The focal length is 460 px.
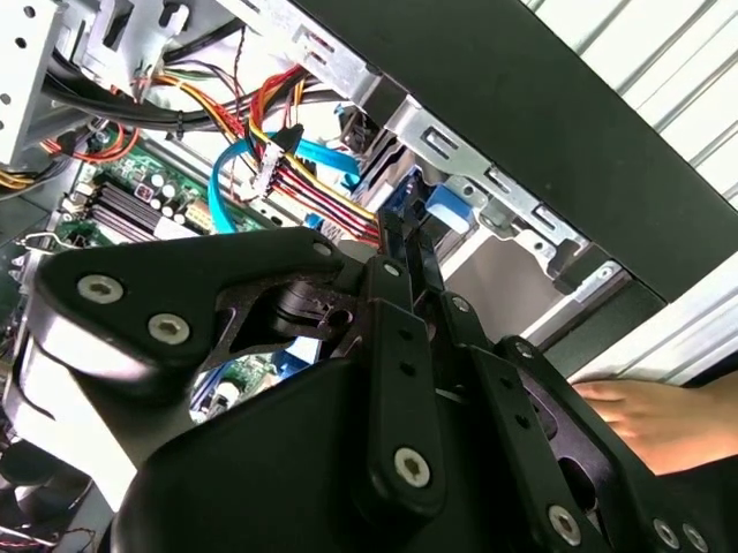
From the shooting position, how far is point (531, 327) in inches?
7.14

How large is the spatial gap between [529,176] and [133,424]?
0.125 m

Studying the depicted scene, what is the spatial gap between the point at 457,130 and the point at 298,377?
0.091 metres

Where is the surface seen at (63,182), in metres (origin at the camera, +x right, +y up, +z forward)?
(-0.217, 0.066, 0.322)

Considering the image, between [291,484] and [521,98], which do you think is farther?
[521,98]

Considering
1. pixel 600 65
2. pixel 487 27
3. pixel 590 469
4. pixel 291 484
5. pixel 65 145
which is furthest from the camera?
pixel 600 65

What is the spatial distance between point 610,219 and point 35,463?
40.0cm

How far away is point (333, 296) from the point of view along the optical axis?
0.111 metres

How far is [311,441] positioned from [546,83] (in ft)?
0.377

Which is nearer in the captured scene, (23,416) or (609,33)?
(23,416)

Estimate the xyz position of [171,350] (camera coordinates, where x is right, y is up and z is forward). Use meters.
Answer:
(-0.029, -0.011, 0.067)

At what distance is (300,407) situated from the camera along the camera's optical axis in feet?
0.245

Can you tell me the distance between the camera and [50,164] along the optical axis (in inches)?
12.20

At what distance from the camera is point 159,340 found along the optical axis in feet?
0.221

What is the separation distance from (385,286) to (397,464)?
56 mm

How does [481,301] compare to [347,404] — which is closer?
[347,404]

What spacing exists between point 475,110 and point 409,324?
72mm

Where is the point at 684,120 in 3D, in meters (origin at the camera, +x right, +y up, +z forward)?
(0.210, 0.102, 0.299)

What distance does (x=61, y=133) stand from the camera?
24.4 centimetres

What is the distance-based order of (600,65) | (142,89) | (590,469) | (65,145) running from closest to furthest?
(590,469), (142,89), (65,145), (600,65)

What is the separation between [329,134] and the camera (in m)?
0.303

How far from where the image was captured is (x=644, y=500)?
8.4cm

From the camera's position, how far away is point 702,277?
158 millimetres
